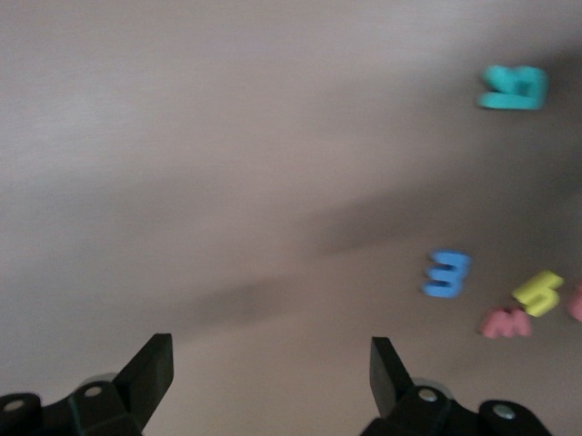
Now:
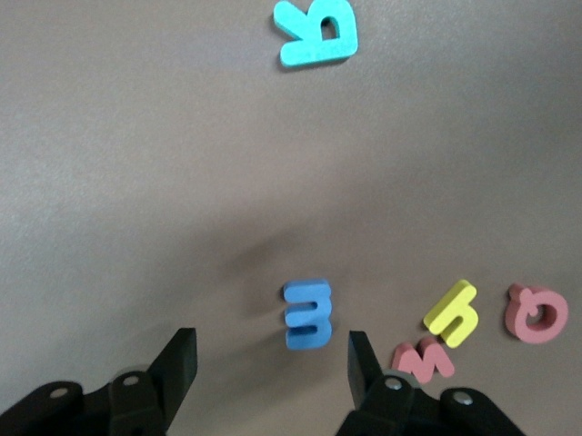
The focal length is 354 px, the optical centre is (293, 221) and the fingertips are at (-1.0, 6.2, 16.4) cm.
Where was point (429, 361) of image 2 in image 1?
[514, 322]
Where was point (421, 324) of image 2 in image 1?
[510, 294]
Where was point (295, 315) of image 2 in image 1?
[438, 272]
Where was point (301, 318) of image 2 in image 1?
[439, 275]
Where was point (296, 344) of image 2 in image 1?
[431, 292]
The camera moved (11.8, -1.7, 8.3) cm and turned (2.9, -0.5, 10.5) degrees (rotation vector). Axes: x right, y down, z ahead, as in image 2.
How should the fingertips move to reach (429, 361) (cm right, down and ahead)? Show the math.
In image 1: (514, 322)
Lens distortion: small
Without the rotation = (514, 322) rotated by (-2.9, 0.5, -10.5) degrees = (538, 299)
Disparity in x = 538 - 429 = 109 px
Pixels from centre = 538 - 293 = 245 px
Depth = (focal length × move right - pixels from centre × move ahead) / disparity = (354 × 11.8 - 245 × 8.3) / 109 = (4177.2 - 2033.5) / 109 = 2143.7 / 109 = 19.7 cm
Right of the camera = (x - centre x) × depth / focal length = (429 - 293) × 19.7 / 354 = 7.6 cm
Down from the camera = (y - centre y) × depth / focal length = (361 - 221) × 19.7 / 354 = 7.8 cm
From the fingertips = (right, down, depth) - fingertips = (7.6, 7.8, 19.7) - (-1.0, 6.2, 16.4) = (8.6, 1.6, 3.3) cm
Between the fingers? no
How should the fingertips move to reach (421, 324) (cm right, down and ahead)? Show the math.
In image 1: (510, 294)
Lens distortion: small
Without the rotation = (510, 294) rotated by (-2.9, 0.5, -10.5) degrees = (528, 271)
Disparity in x = 528 - 421 = 107 px
Pixels from centre = 528 - 293 = 235 px
Depth = (focal length × move right - pixels from centre × move ahead) / disparity = (354 × 11.8 - 235 × 8.3) / 107 = (4177.2 - 1950.5) / 107 = 2226.7 / 107 = 20.8 cm
Right of the camera = (x - centre x) × depth / focal length = (421 - 293) × 20.8 / 354 = 7.5 cm
Down from the camera = (y - centre y) × depth / focal length = (324 - 221) × 20.8 / 354 = 6.1 cm
From the fingertips = (right, down, depth) - fingertips = (7.5, 6.1, 20.8) - (-1.0, 6.2, 16.4) = (8.5, -0.1, 4.4) cm
Between the fingers? no
